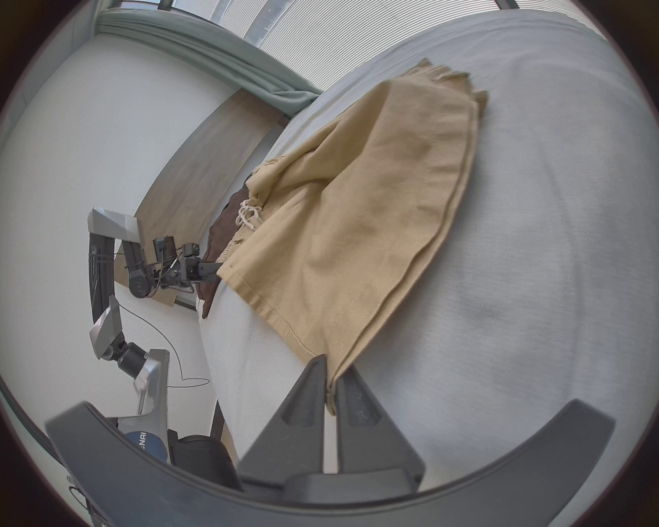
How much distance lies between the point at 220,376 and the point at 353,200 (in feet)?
1.055

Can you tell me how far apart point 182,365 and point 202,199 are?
0.974 meters

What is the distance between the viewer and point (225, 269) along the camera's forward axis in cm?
14.7

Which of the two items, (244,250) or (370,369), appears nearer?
(370,369)

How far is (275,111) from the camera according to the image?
1.041m

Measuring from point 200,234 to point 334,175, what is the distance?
959mm

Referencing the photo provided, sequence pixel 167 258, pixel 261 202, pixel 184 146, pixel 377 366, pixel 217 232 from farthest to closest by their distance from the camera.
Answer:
pixel 184 146
pixel 217 232
pixel 167 258
pixel 261 202
pixel 377 366

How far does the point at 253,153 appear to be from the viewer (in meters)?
0.992

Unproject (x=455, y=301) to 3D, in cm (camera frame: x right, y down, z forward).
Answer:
(5.7, 1.6, 6.8)

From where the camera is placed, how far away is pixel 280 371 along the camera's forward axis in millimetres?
134

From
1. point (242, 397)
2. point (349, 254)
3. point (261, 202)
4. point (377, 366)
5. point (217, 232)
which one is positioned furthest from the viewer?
point (217, 232)

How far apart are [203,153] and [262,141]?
40.3cm

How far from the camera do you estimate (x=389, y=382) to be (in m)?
0.075

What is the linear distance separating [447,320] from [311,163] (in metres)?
0.176

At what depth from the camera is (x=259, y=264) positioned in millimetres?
149

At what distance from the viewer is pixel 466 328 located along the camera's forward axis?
6.0 centimetres

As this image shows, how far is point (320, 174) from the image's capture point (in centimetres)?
17.1

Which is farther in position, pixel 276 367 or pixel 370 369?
pixel 276 367

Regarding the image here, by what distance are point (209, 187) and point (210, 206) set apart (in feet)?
0.370

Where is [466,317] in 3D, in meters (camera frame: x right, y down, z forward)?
(0.059, 0.022, 0.062)

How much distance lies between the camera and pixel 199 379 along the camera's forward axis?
83.5 centimetres

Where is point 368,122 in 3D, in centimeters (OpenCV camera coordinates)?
(3.3, -11.5, 11.9)

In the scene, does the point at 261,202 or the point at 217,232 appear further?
the point at 217,232
